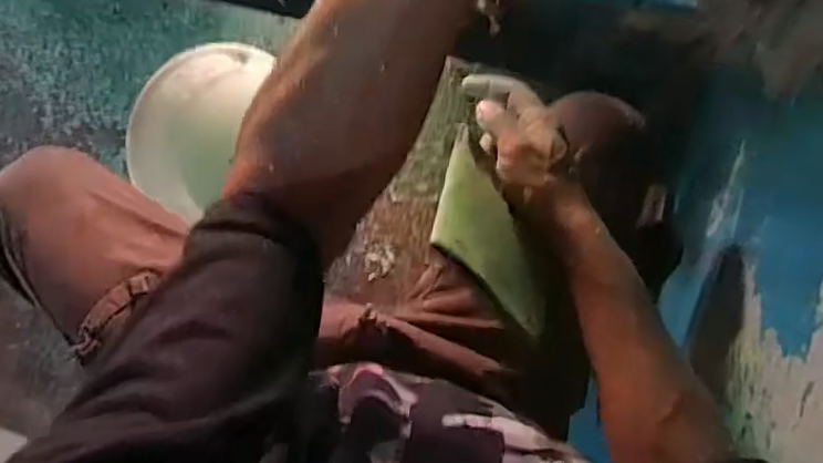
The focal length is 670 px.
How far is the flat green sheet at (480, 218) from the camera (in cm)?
50.4
